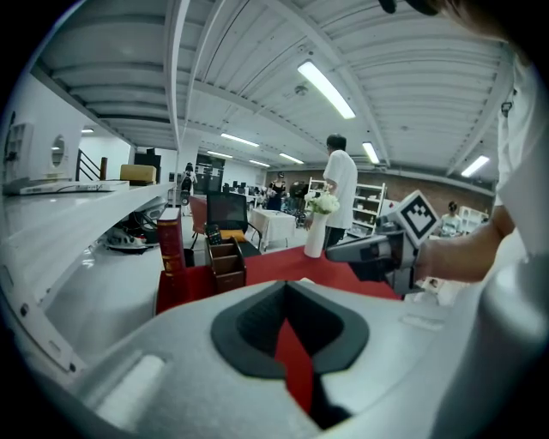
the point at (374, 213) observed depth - 366.3 centimeters
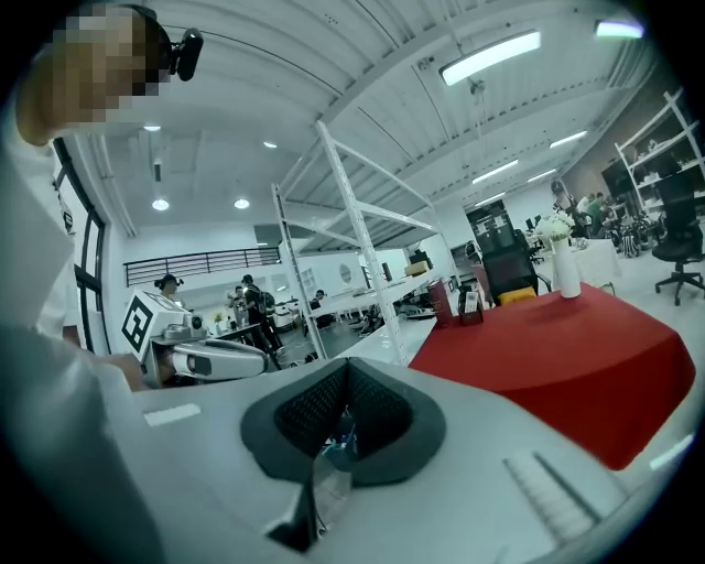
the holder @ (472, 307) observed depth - 66.4 centimeters
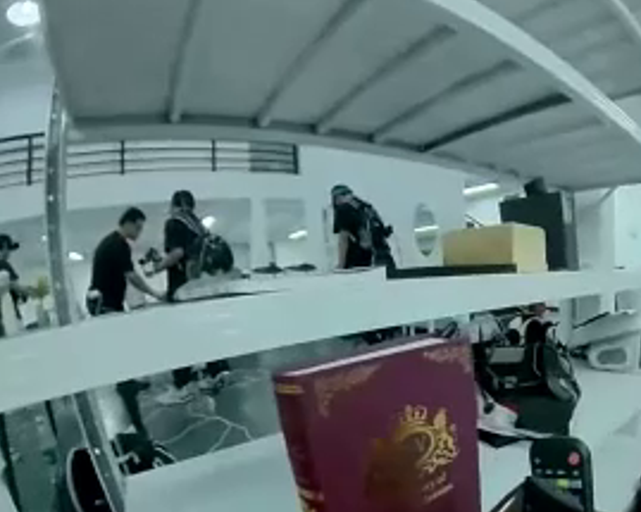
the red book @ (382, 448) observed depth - 23.7 centimeters
